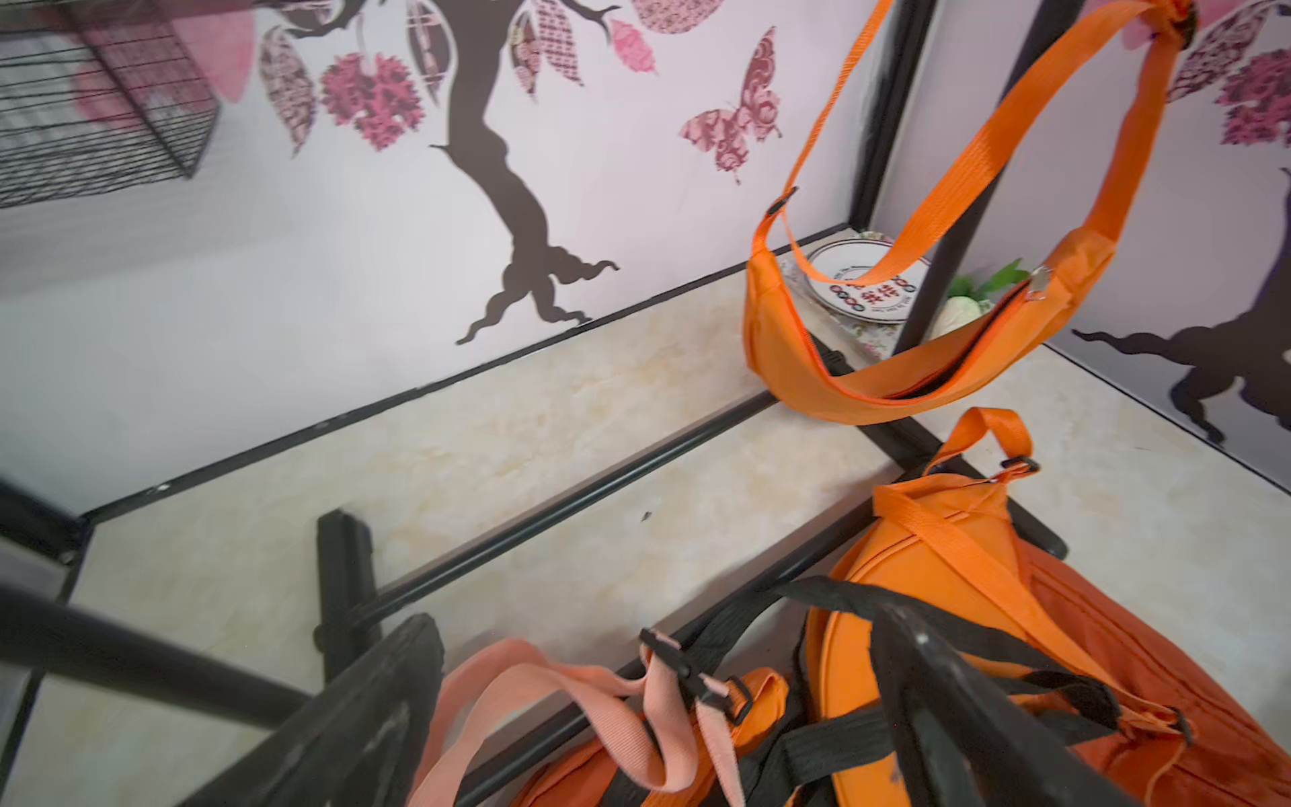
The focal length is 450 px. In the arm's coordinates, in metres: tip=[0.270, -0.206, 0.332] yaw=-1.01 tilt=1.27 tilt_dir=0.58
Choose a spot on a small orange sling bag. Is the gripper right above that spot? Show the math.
Small orange sling bag: at (952, 365)
Going straight down, the gripper lands at: (671, 790)
Gap right in the image ≈ 0.243 m
Gap up in the image ≈ 0.246 m
Image right, in the arm's axes = (cos(yaw), sin(yaw)) = (cos(-1.01), sin(-1.01)) = (0.532, -0.847)
Image up, in the arm's axes = (-sin(yaw), cos(yaw)) = (0.847, 0.532)
Move = gap right · image right + gap up · image up = 0.243 · (0.532, -0.847) + 0.246 · (0.847, 0.532) = (0.338, -0.075) m
Target = tip + move = (0.270, -0.206) + (0.338, -0.075) = (0.608, -0.281) m
Distance to move = √(0.338² + (-0.075)²) = 0.346 m
Lined up (within 0.02 m)? 0.346 ≥ 0.02, so no
